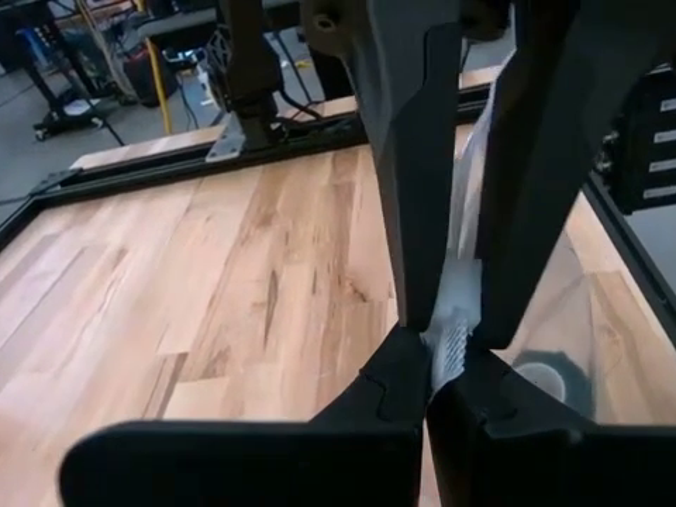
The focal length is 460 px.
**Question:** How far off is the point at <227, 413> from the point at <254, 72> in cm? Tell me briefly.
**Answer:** Around 42.8 centimetres, point to point.

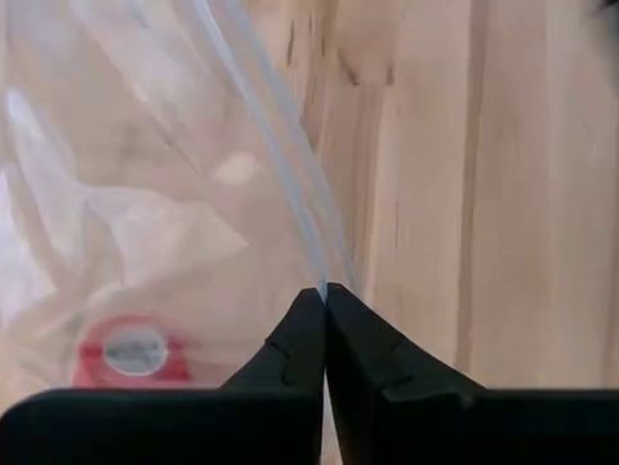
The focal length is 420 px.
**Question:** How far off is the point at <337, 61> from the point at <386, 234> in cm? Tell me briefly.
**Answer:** Around 13.2 centimetres, point to point.

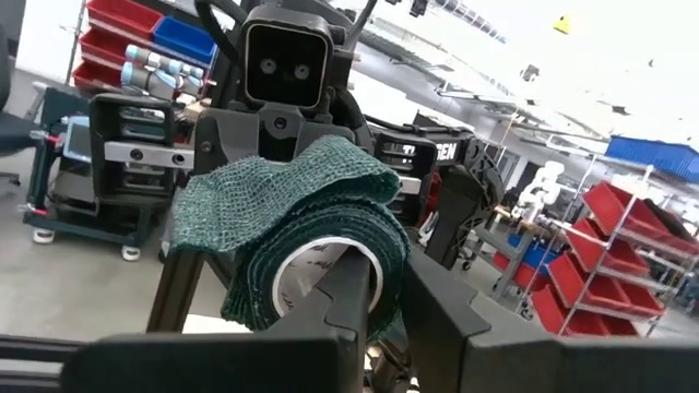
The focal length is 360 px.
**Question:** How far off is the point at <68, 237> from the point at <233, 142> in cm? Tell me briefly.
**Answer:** Around 247.4 centimetres, point to point.

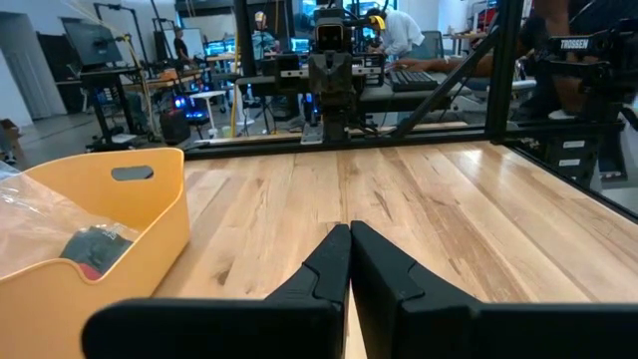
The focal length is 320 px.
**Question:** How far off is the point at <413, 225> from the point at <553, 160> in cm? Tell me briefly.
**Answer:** Around 55.0 centimetres, point to point.

